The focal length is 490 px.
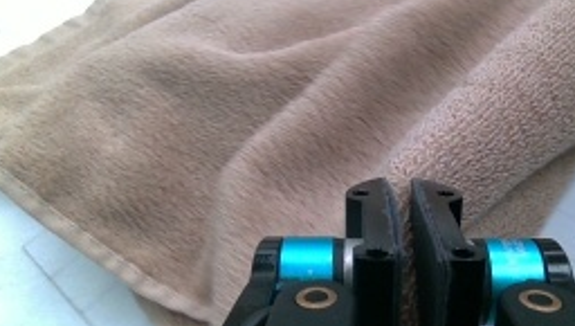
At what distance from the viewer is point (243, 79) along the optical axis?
0.213 metres

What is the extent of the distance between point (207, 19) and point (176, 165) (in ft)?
0.267

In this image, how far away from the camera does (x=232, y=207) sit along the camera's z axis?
172 mm

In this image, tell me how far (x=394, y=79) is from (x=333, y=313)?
0.137 metres

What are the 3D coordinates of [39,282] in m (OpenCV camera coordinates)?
(-0.100, 0.049, 0.210)

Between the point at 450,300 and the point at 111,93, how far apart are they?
0.595ft

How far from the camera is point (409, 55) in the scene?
0.626 ft

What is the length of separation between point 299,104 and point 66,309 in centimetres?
12.1

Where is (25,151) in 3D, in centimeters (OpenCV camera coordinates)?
(-10.3, -0.4, 21.1)

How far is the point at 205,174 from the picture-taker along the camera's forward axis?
20.2 cm

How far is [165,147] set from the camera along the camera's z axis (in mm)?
207

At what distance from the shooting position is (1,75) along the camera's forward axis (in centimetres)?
30.2

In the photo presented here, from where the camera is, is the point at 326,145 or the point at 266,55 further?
the point at 266,55

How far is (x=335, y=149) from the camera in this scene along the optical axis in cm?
17.8

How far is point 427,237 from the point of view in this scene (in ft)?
0.280

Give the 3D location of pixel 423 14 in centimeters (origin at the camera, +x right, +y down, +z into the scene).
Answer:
(5.5, -6.0, 19.7)

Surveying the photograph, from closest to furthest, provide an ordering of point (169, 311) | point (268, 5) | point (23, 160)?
point (169, 311) < point (23, 160) < point (268, 5)

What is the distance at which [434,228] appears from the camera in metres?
0.086

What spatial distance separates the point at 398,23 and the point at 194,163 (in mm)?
100

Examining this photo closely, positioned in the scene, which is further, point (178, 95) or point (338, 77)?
point (178, 95)

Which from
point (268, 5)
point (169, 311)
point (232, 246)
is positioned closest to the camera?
point (232, 246)

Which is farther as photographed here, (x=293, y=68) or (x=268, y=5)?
(x=268, y=5)

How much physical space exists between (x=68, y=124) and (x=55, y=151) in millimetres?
13
